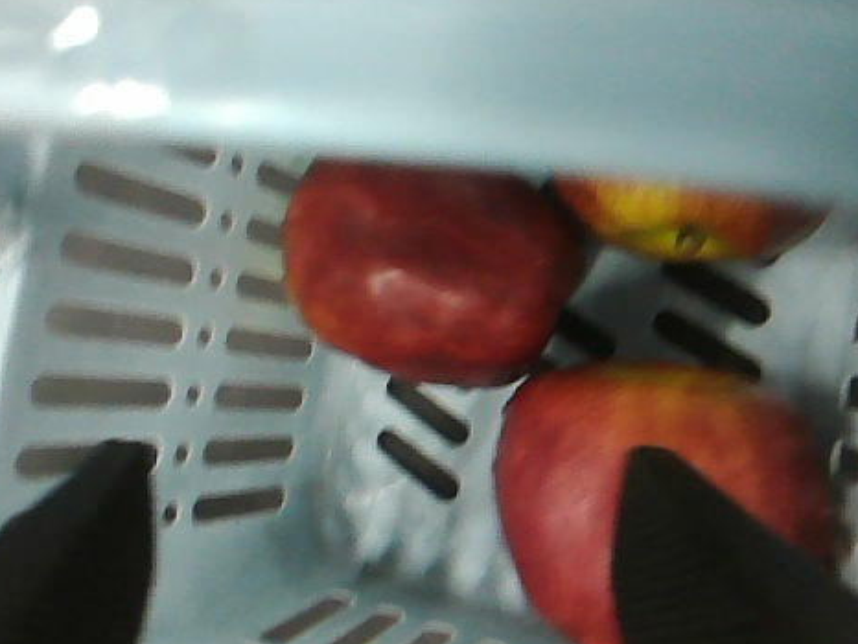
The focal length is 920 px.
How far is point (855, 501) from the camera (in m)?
0.207
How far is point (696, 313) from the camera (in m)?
0.272
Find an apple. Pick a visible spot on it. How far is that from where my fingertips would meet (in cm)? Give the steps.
Where the fingertips would meet: pixel (395, 516), depth: about 12.0 cm
Apple: pixel (439, 275), depth: about 23.5 cm
Ahead = object depth - fingertip depth = 23.5 - 12.0 = 11.5 cm
Right of the fingertips: about 1.1 cm
Down from the fingertips: about -3.3 cm
Straight-line distance = sqrt(ahead^2 + right^2 + down^2) = sqrt(11.5^2 + 1.1^2 + (-3.3)^2) = 12.0 cm
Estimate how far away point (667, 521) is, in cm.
9.9
